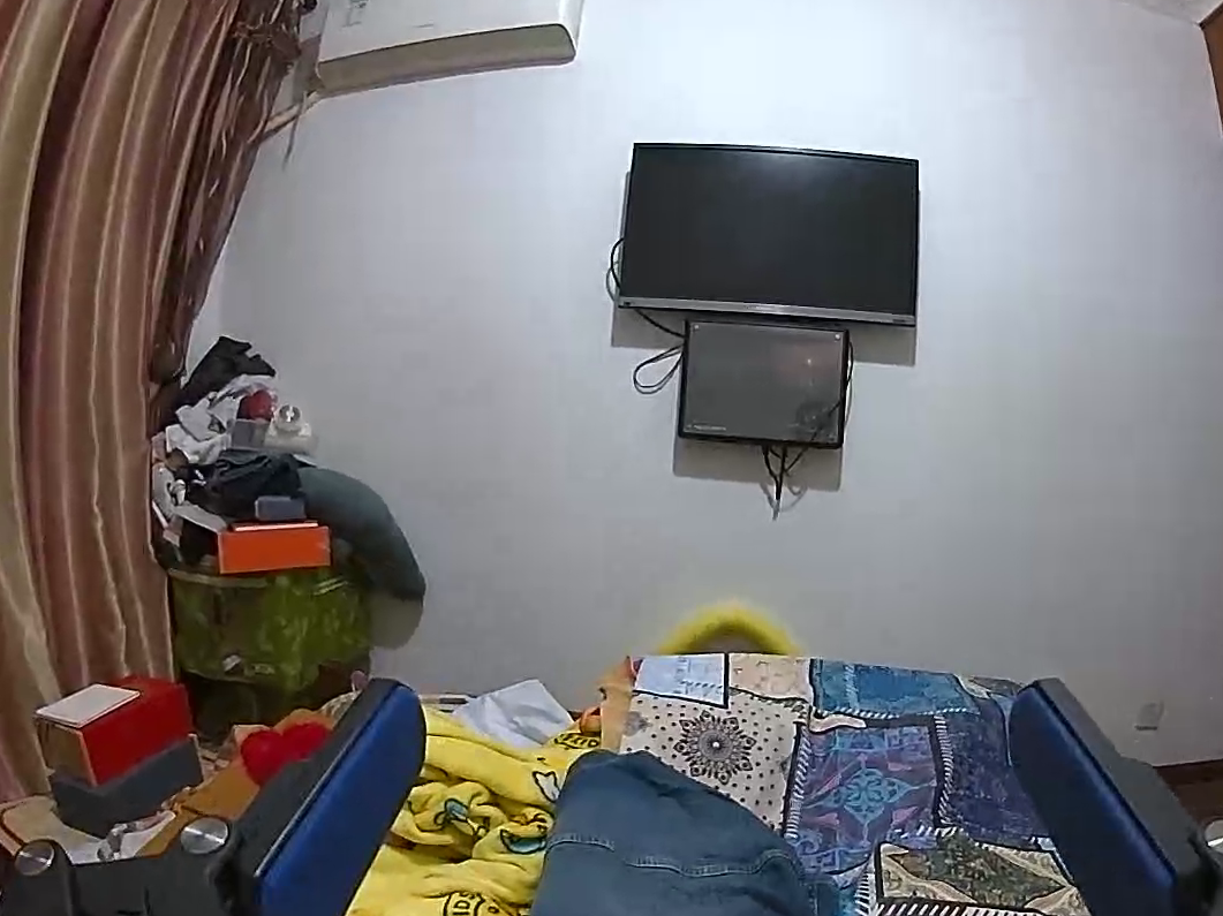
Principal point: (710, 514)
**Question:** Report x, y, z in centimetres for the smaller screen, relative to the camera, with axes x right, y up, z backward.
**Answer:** (11.5, 27.0, -171.6)

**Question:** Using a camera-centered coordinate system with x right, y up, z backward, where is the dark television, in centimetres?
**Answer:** (13.2, 64.6, -169.8)

